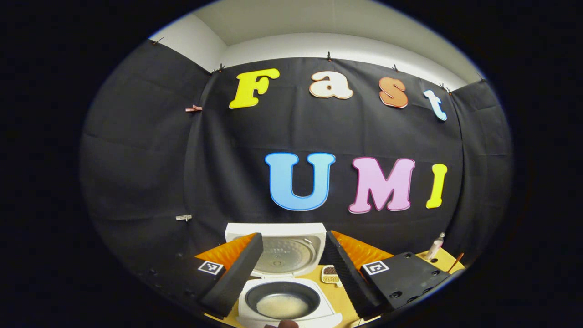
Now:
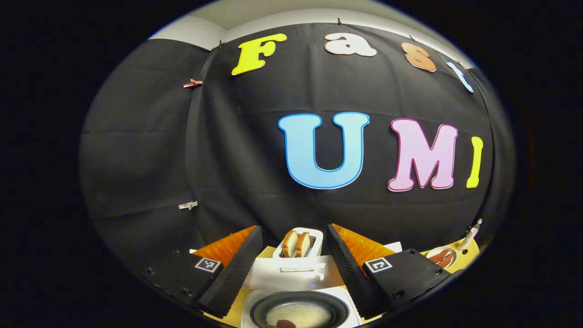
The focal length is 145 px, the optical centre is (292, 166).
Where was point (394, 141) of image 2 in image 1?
[355, 175]
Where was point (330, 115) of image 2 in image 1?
[305, 155]
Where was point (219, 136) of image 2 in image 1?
[215, 163]
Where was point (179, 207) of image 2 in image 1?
[176, 218]
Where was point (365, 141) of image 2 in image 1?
[331, 176]
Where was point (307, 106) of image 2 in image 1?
[288, 146]
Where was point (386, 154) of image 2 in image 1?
[348, 185]
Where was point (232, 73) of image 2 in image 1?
[229, 106]
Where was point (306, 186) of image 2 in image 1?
[284, 208]
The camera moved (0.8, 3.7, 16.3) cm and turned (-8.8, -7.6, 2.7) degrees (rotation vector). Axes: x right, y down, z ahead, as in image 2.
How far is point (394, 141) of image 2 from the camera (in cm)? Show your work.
Match in image 1: (355, 175)
Lens distortion: too large to triangulate
Estimated depth ≈ 41.7 cm
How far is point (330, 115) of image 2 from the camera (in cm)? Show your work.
Match in image 1: (305, 155)
Lens distortion: too large to triangulate
Estimated depth ≈ 47.3 cm
